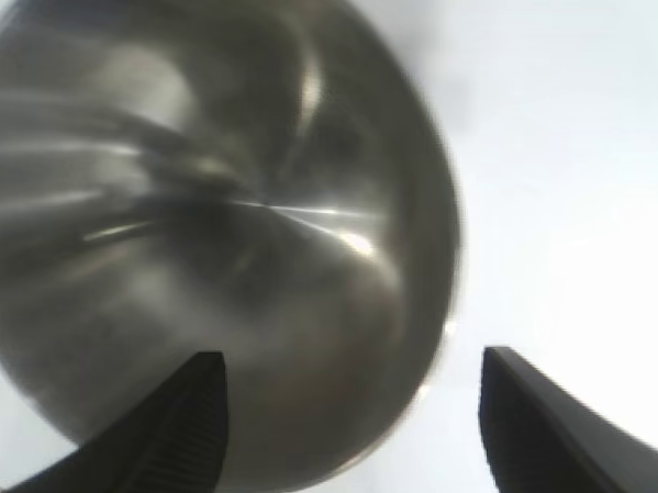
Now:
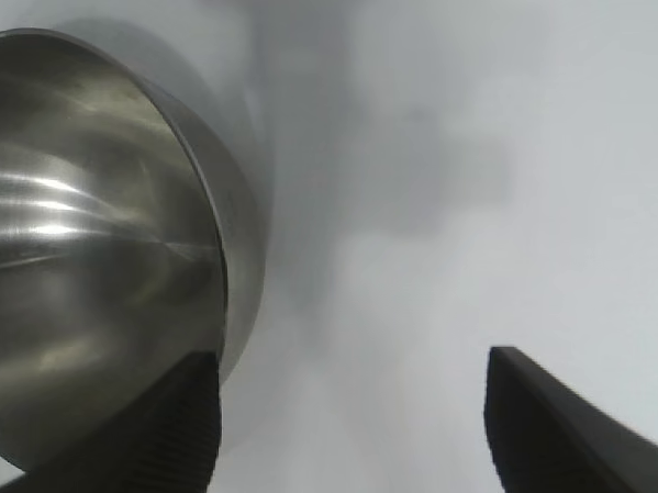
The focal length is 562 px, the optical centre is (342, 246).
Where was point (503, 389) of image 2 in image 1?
on the gripper
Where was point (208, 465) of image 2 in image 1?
on the gripper
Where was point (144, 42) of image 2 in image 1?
out of view
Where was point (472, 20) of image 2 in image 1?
out of view
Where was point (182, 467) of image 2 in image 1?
on the gripper
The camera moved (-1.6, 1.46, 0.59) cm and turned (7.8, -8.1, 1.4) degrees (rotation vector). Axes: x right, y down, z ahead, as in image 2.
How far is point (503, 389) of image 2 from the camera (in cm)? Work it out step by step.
Match in image 1: it moves with the camera, so can't triangulate
Depth ≈ 10.9 cm
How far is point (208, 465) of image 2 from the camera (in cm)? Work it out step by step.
Match in image 1: it moves with the camera, so can't triangulate
Depth ≈ 11.2 cm
